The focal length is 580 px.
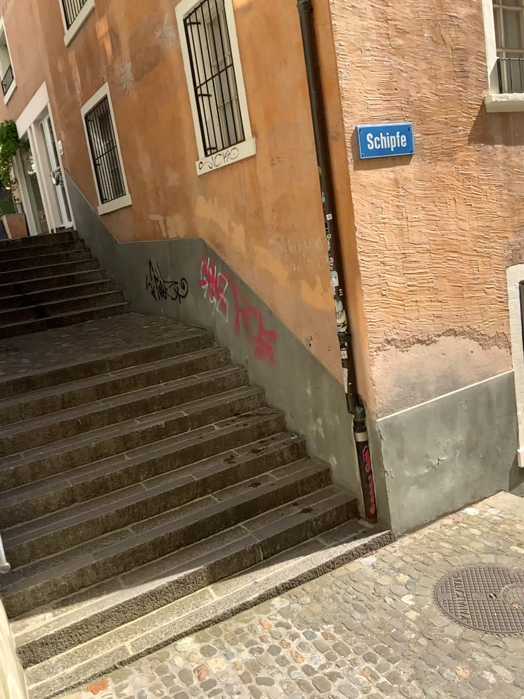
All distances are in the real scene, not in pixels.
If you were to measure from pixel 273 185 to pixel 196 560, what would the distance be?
2899 mm

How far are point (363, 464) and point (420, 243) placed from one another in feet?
5.60

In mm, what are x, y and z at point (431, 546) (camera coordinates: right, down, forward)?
(1217, 1437, 4223)

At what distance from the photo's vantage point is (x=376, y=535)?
4336mm

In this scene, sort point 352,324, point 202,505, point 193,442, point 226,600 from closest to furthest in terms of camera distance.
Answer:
point 226,600 → point 352,324 → point 202,505 → point 193,442

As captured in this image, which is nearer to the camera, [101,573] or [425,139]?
[101,573]

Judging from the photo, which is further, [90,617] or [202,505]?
[202,505]

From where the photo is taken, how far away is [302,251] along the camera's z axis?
177 inches

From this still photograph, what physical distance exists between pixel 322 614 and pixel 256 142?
3509mm

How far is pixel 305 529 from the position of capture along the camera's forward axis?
4395 mm

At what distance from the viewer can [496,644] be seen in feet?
10.5

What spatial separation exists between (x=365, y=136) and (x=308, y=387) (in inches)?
77.9

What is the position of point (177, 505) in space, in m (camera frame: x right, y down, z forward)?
(-0.65, 1.20, 4.44)

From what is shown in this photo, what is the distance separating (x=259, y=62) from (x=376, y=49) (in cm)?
90

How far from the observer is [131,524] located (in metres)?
4.25

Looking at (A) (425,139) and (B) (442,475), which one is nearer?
(A) (425,139)

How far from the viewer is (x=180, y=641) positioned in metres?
3.50

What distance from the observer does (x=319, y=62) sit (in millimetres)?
3850

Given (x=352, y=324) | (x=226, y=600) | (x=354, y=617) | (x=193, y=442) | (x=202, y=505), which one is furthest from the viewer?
(x=193, y=442)

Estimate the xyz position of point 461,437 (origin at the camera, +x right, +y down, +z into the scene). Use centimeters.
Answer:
(161, 72, 473)

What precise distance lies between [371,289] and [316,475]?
167 centimetres

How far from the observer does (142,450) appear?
480cm

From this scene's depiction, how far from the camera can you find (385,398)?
4.31m
